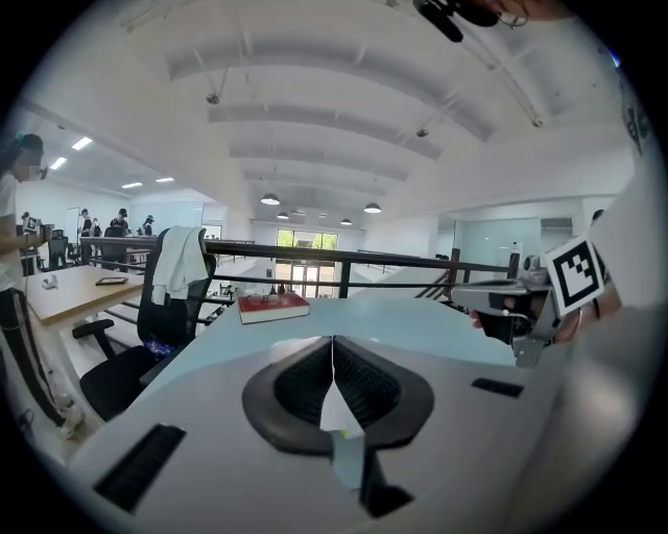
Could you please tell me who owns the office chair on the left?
I can't tell from the photo.
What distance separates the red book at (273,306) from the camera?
approximately 0.57 m
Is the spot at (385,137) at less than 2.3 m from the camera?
no
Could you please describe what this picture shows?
A fisheye view from a gripper shows a pale table in a bright white indoor space, with an office chair to the left, a dark railing behind, several people in the background, and another device with a black-and-white square marker on the right.
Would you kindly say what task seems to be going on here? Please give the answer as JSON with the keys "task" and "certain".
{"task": "tabletop manipulation using hand-held grippers", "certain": false}
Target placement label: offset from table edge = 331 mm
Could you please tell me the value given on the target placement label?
The label gives an offset of 331 mm from the table edge.
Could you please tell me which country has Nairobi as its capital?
Kenya.
